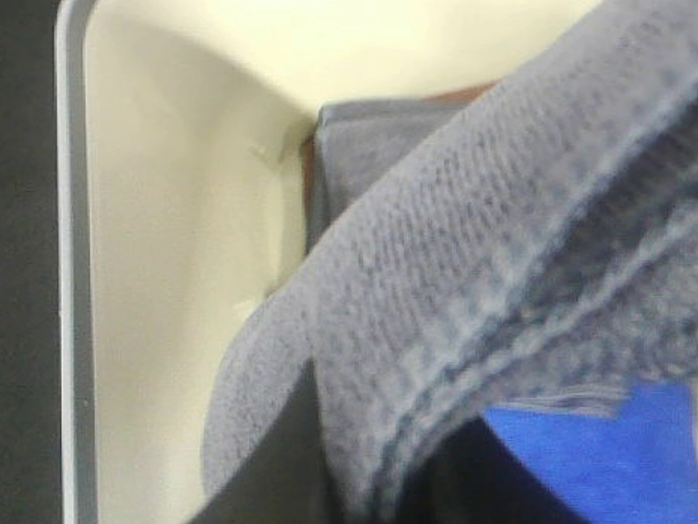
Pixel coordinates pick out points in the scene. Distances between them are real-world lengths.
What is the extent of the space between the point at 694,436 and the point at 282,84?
0.28 m

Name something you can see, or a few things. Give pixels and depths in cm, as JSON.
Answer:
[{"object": "basket", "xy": [140, 212], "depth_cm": 31.7}]

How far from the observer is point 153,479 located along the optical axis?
27.9 cm

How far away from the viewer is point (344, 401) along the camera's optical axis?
8.9 cm

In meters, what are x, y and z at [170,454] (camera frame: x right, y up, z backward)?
(-0.068, -0.073, -0.294)

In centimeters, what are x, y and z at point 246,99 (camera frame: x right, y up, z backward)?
(-5.8, 9.1, -42.0)

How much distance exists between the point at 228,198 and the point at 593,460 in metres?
0.24

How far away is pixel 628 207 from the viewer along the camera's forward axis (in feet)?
0.26

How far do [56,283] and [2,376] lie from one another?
6.4 centimetres

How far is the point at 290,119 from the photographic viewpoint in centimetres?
45.3

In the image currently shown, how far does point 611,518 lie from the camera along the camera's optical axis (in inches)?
14.80

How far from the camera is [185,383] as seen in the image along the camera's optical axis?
0.32m

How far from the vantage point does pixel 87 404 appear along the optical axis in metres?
0.25

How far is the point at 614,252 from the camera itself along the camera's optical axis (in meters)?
0.08

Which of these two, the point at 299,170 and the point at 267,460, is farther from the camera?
the point at 299,170

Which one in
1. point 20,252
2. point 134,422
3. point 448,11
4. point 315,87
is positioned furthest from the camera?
point 20,252

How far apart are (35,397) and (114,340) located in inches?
9.07

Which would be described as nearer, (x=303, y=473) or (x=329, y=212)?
(x=303, y=473)
